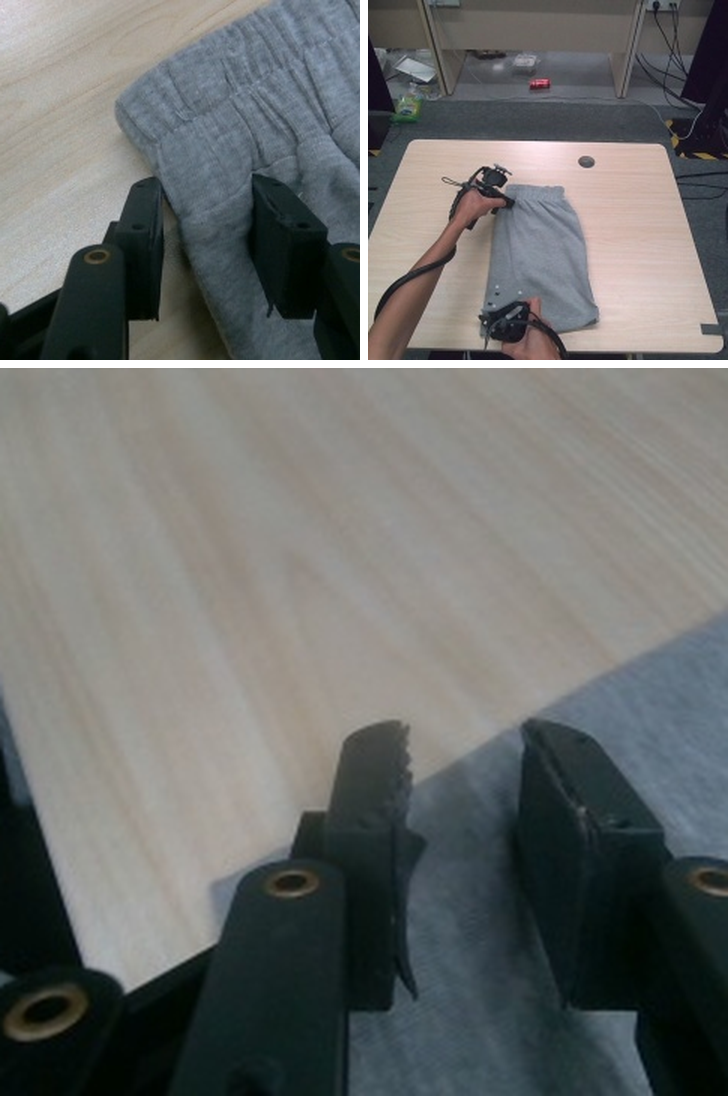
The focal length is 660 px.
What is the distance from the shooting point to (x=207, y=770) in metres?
0.126

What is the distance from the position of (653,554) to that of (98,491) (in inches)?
5.20

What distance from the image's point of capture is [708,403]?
161 mm

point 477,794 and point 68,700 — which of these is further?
point 68,700

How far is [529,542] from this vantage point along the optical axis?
0.475ft

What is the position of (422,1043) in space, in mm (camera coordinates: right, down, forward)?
(8, 40, 84)

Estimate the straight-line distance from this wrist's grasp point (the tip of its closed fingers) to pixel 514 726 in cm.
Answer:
1.9

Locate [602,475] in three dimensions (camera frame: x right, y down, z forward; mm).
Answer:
(57, -61, 153)

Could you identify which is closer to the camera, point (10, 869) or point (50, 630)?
point (50, 630)

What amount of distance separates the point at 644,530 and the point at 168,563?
4.22 inches

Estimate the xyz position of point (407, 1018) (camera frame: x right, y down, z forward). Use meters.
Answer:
(0.006, 0.037, 0.085)

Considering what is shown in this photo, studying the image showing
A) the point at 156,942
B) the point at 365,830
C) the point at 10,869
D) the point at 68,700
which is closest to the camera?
the point at 365,830

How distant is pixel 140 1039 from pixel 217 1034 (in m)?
0.016

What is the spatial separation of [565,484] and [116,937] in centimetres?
13.4

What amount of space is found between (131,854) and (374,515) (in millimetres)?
91

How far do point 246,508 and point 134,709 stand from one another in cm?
5.7

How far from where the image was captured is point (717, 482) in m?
0.148

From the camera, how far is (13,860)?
26.1cm

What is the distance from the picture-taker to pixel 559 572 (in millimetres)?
140

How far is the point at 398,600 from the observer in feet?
0.461

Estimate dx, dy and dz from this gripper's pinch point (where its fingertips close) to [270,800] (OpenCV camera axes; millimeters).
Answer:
(-32, 6, 10)

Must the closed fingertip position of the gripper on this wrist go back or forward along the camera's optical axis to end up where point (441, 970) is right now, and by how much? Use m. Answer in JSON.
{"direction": "back", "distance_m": 0.024}

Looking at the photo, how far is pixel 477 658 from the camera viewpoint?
0.132m

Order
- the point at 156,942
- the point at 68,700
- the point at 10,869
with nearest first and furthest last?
the point at 156,942 < the point at 68,700 < the point at 10,869

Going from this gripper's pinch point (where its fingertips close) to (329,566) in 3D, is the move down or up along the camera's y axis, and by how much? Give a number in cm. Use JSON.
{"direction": "up", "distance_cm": 4.3}

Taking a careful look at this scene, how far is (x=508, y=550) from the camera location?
0.474ft

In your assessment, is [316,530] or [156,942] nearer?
[156,942]
